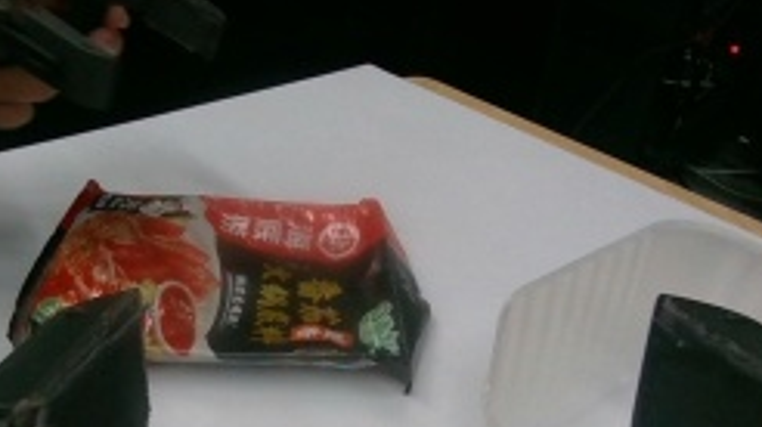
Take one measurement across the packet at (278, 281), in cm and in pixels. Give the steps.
Physical span ~ 21.3 cm
Endpoints: (39, 255), (421, 297)
Apparent span = sqrt((421 - 39)**2 + (297 - 255)**2) = 384 px
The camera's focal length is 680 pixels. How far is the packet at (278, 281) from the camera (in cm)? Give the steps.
Distance = focal length * physical span / apparent span = 680 * 21.3 / 384 = 37.7 cm
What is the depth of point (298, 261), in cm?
40.5
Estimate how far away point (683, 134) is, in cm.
198.4
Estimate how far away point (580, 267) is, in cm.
28.0
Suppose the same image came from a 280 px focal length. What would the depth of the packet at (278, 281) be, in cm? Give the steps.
Distance = focal length * physical span / apparent span = 280 * 21.3 / 384 = 15.5 cm
